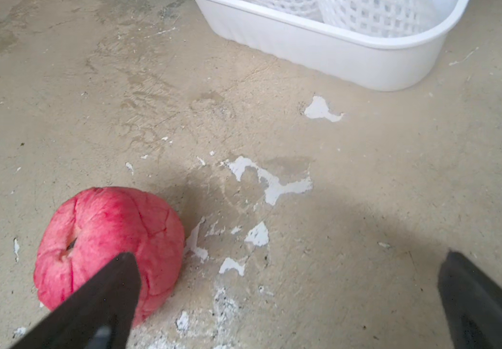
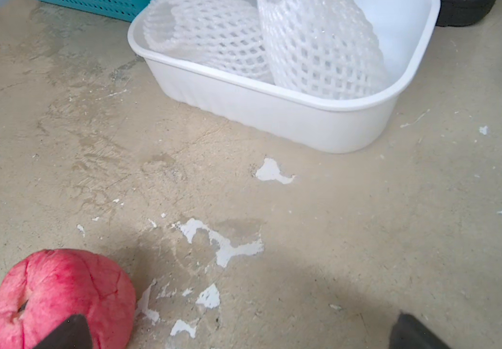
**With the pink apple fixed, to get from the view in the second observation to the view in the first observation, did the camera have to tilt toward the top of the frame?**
no

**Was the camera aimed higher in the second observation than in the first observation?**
yes

